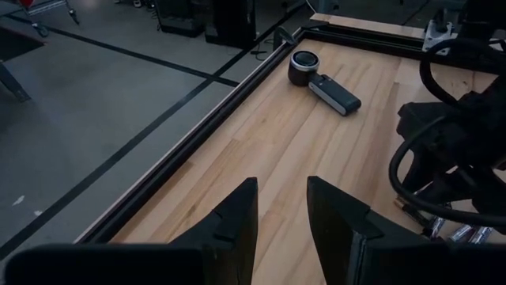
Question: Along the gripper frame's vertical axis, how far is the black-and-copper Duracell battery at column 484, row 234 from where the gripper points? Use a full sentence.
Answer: In the tool frame, the vertical correction needed to align with the black-and-copper Duracell battery at column 484, row 234 is 6 inches down.

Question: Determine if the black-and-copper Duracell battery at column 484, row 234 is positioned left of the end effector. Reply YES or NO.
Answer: NO

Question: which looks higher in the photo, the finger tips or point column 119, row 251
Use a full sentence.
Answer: In the photo, the finger tips appear higher than point column 119, row 251.

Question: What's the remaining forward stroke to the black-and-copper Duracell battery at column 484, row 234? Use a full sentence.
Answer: Depth-wise, along the approach, the black-and-copper Duracell battery at column 484, row 234 lies in front of the fingers by 6 inches.

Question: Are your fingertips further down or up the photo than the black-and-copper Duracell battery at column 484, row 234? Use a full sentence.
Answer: In the photo, the fingertips appear further up.

